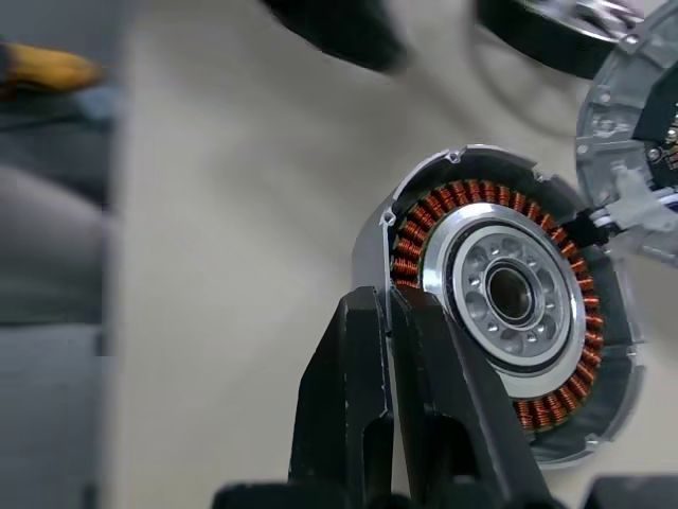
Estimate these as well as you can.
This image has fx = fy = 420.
Please compare the point at (352, 398) and the point at (650, 240) and say which is nearer to the camera.
(1) the point at (650, 240) (2) the point at (352, 398)
(2) the point at (352, 398)
Please compare the point at (257, 250) and the motor housing at (507, 330) and say which is nearer to the camera.
(1) the point at (257, 250) (2) the motor housing at (507, 330)
(2) the motor housing at (507, 330)
Please compare the point at (476, 126) and the point at (226, 189) and say which is nearer to the camera.
(1) the point at (476, 126) (2) the point at (226, 189)
(2) the point at (226, 189)
Please compare the point at (444, 118) and the point at (602, 393) and say which is nearer to the camera.
(1) the point at (602, 393) (2) the point at (444, 118)
(1) the point at (602, 393)
The point at (602, 393) to the motor housing at (507, 330), how far?
(1) 26 mm (2) 52 mm (3) 37 mm (4) 19 mm
(3) 37 mm
Now find how far the point at (257, 250) is from the point at (444, 118).
(1) 881 mm (2) 212 mm (3) 104 mm (4) 432 mm
(3) 104 mm
What distance is there between the point at (650, 240) and the point at (352, 398)?
(1) 188 mm (2) 109 mm (3) 324 mm
(2) 109 mm
If you stretched a string from the point at (226, 189) straight to the point at (476, 126), how long would it be?
(1) 61 mm (2) 116 mm
(2) 116 mm
